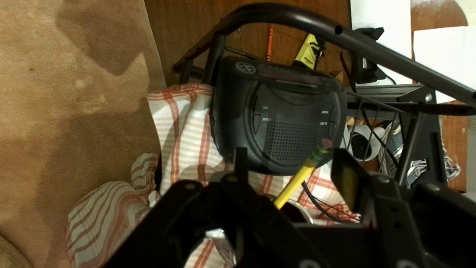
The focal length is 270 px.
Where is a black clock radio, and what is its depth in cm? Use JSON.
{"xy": [278, 106], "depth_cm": 23.6}
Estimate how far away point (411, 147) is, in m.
0.376
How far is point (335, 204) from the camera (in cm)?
32.6
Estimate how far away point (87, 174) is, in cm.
51.7
